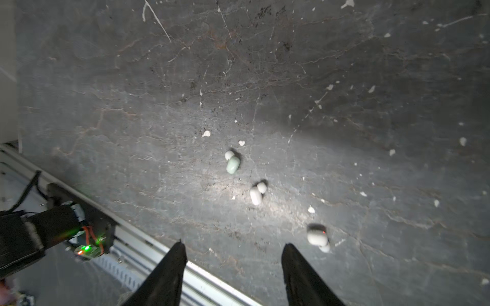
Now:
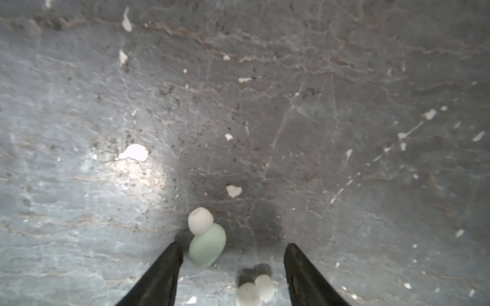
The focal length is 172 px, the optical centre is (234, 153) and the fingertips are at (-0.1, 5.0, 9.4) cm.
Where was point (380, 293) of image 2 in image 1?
[341, 199]
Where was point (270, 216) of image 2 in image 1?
[259, 153]
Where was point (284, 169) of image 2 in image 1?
[261, 130]
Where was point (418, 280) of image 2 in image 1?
[371, 190]
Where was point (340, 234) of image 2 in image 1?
[299, 159]
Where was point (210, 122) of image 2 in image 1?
[228, 117]
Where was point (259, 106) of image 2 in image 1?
[244, 106]
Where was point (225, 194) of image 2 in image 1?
[239, 145]
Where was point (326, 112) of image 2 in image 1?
[272, 101]
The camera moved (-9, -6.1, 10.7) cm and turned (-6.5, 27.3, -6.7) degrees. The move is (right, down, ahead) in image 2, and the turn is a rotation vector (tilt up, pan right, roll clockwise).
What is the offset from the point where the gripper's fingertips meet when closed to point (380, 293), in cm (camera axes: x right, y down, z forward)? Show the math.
In image 1: (341, 199)
Lens distortion: small
Corrected for the turn = (341, 199) rotated by (6.5, -27.3, 6.7) degrees = (243, 179)
Parallax in x = 243 - 380 = -137 px
Pixels from centre = 243 - 234 = 9 px
Depth = (focal length * move right - pixels from centre * move ahead) / parallax = (172 * (-9) - 9 * 10.7) / (-137) = (-1548 - 96.3) / (-137) = -1644.3 / (-137) = 12.0 cm
Right of the camera ≈ 10.2 cm
Down from the camera ≈ 9.2 cm
From the fingertips = (right, down, depth) - fingertips = (10.2, 9.2, 12.0) - (-0.1, 5.0, 9.4) = (10.3, 4.2, 2.6) cm
Between the fingers? no
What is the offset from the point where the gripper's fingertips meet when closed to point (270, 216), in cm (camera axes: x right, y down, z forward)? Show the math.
In image 1: (259, 153)
Lens distortion: small
Corrected for the turn = (259, 153) rotated by (6.5, -27.3, 6.7) degrees = (176, 131)
Parallax in x = 176 - 270 = -94 px
Pixels from centre = 176 - 234 = -58 px
Depth = (focal length * move right - pixels from centre * move ahead) / parallax = (172 * (-9) - (-58) * 10.7) / (-94) = (-1548 - (-620.6)) / (-94) = -927.4 / (-94) = 9.9 cm
Right of the camera ≈ 2.1 cm
Down from the camera ≈ 3.4 cm
From the fingertips = (right, down, depth) - fingertips = (2.1, 3.4, 9.9) - (-0.1, 5.0, 9.4) = (2.2, -1.6, 0.5) cm
Between the fingers? maybe
